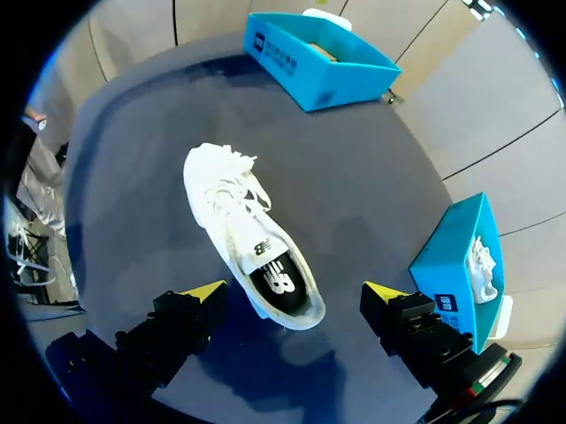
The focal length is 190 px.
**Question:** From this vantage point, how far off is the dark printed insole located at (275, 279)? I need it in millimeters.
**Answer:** Approximately 236 mm

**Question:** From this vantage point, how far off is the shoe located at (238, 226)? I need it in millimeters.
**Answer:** Approximately 190 mm

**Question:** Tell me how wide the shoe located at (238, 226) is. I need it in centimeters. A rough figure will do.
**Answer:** Approximately 7 cm

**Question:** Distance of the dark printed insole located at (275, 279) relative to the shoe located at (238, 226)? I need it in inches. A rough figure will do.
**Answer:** Approximately 4 in

